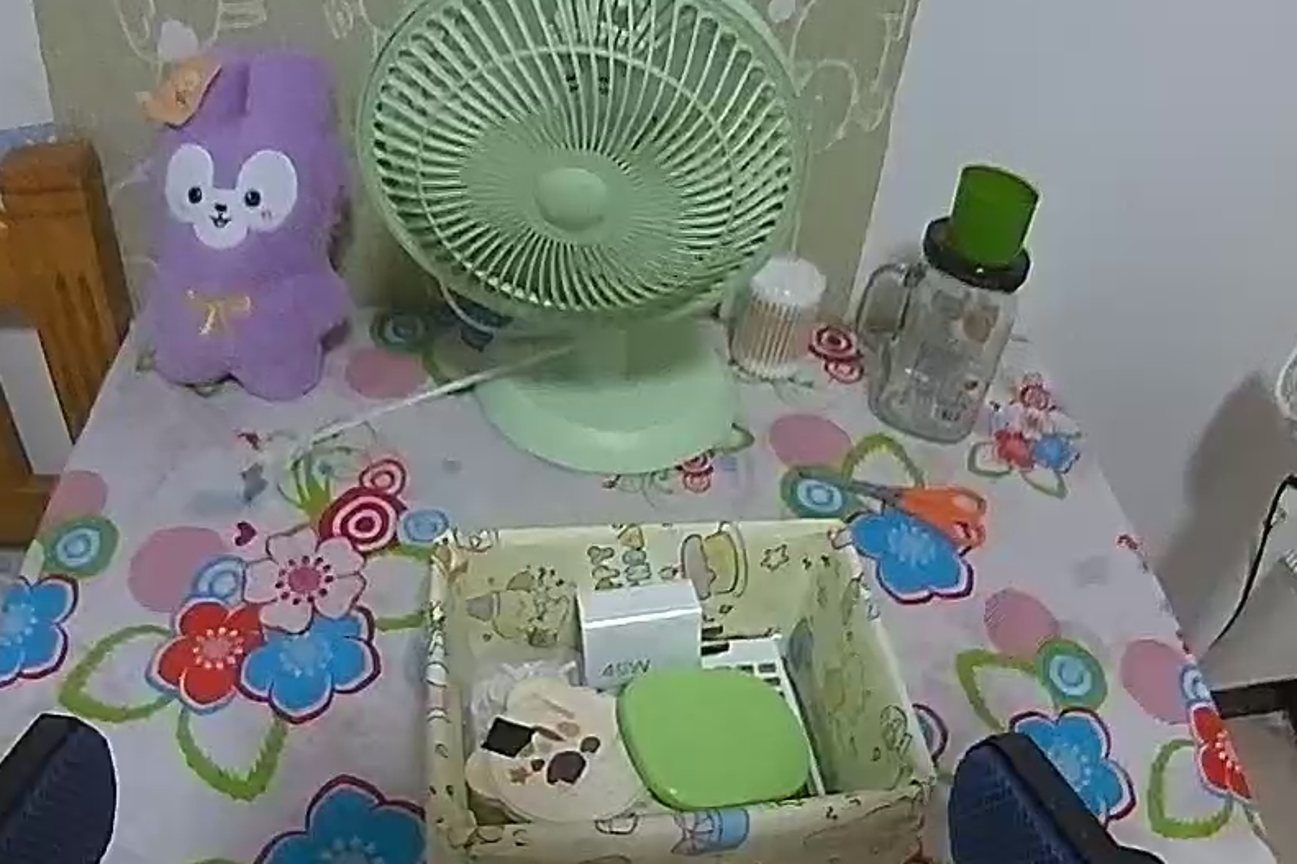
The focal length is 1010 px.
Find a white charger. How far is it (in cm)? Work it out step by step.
Location: (638, 625)
Edges: (580, 643), (704, 631)
Apparent span = √((704 − 580)² + (643 − 631)²) = 125 px
True span ≈ 5.8 cm
Depth = focal length × true span / apparent span = 1010 × 5.8 / 125 = 46.9 cm
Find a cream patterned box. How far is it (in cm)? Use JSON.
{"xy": [855, 833], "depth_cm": 36.5}
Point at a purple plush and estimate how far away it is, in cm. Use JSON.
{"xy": [246, 241], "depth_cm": 60.9}
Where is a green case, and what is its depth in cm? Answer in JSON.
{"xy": [712, 733], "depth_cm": 43.0}
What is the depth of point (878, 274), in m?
0.640
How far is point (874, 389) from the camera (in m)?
0.681
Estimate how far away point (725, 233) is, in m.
0.472
